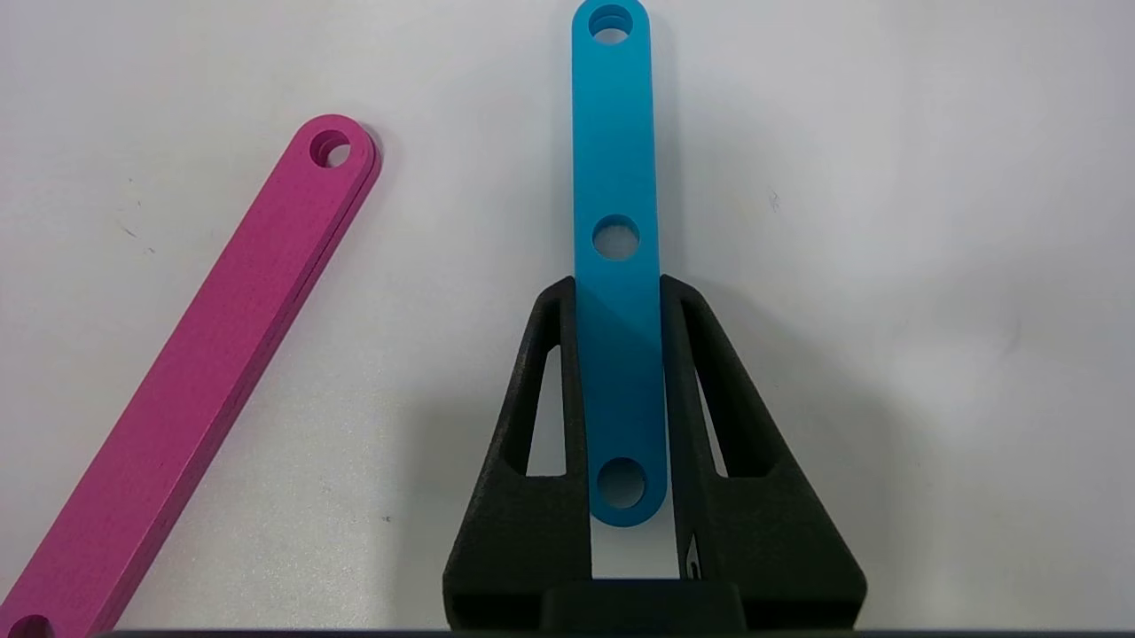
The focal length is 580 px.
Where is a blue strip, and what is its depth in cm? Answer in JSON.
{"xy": [614, 177], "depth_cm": 12.1}
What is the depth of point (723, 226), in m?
0.125
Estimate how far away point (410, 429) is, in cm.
11.8
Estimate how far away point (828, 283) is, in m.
0.123
